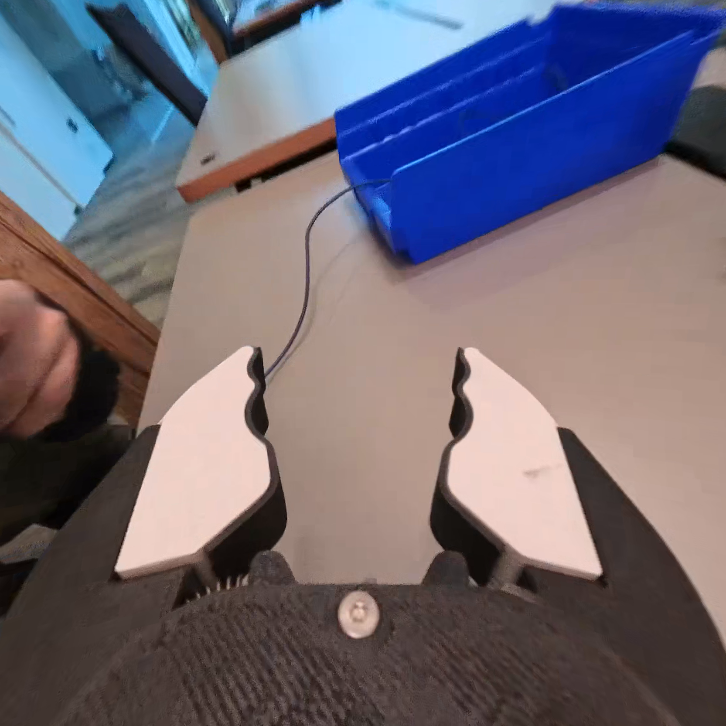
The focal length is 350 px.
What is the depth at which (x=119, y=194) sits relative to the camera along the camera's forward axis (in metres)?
3.587

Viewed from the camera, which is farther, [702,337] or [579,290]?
[579,290]

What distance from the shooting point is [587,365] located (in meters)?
0.247

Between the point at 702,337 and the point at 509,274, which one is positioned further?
the point at 509,274

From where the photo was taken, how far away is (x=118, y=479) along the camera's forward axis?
73mm

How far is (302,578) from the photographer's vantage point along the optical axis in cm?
21.8

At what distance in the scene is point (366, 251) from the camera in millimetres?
409

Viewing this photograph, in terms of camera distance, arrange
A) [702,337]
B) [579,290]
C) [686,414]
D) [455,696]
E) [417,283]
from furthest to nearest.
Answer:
[417,283], [579,290], [702,337], [686,414], [455,696]

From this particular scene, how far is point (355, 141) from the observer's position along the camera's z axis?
44.4cm

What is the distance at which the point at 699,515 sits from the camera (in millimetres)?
180

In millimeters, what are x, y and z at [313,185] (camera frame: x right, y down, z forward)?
(-78, -278, 559)

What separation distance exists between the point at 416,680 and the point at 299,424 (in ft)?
0.830

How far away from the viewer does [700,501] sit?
0.183m

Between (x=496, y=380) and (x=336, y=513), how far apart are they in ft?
0.563

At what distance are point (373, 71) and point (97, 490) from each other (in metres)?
0.842

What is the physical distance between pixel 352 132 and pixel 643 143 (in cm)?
30.3

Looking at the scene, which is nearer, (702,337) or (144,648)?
(144,648)

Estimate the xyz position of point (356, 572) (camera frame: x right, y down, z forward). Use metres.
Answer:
(-0.004, 0.128, 0.211)

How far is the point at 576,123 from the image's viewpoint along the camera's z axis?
29.6 cm

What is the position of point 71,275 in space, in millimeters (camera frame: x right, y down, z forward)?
(-620, -184, 743)

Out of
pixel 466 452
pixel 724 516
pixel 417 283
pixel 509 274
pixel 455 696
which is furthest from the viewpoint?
pixel 417 283

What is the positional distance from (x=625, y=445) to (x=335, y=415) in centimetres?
19.3

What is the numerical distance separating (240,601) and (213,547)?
14 millimetres
